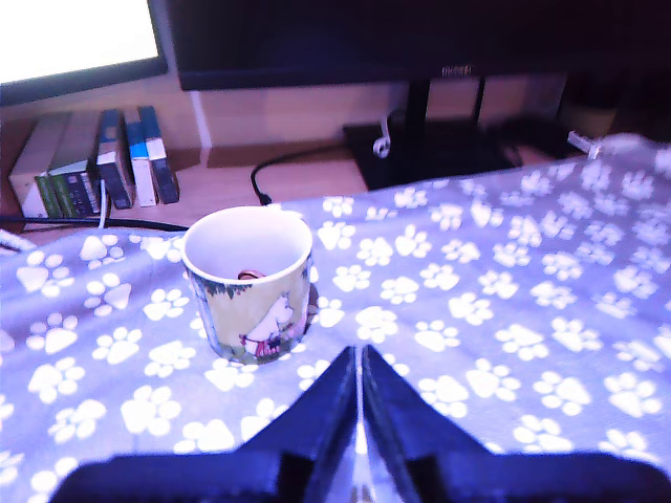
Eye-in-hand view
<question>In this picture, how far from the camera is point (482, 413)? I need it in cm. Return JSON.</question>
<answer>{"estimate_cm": 29.6}</answer>
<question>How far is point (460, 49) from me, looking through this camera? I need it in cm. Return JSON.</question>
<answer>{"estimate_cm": 46.8}</answer>
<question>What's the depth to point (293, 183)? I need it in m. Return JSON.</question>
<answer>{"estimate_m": 0.532}</answer>
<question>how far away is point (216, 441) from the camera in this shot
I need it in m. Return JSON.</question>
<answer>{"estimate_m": 0.277}</answer>
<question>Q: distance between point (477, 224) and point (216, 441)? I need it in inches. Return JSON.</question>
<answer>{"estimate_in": 11.8}</answer>
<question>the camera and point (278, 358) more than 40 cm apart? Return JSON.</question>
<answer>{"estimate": false}</answer>
